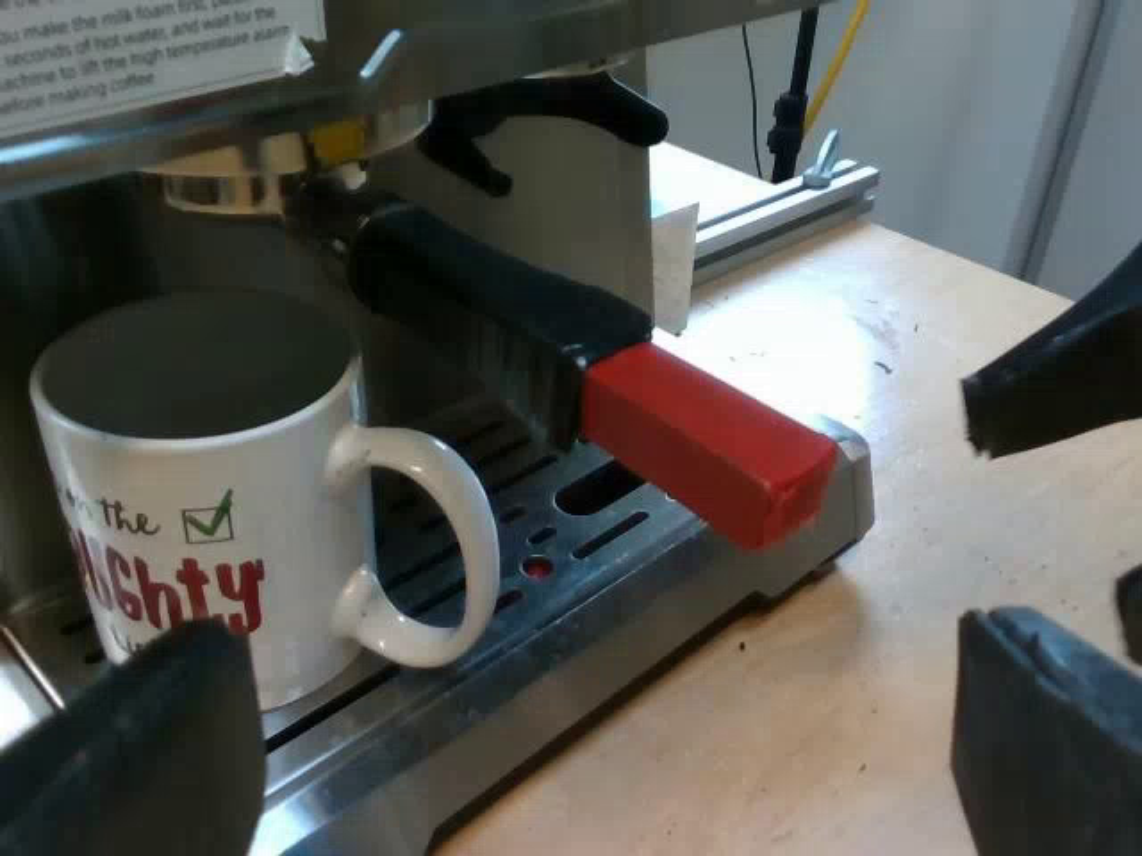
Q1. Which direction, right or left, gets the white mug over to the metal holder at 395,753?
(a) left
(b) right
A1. b

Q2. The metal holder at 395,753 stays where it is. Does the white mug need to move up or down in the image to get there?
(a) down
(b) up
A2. a

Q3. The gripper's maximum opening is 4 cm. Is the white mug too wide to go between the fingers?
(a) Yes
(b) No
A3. a

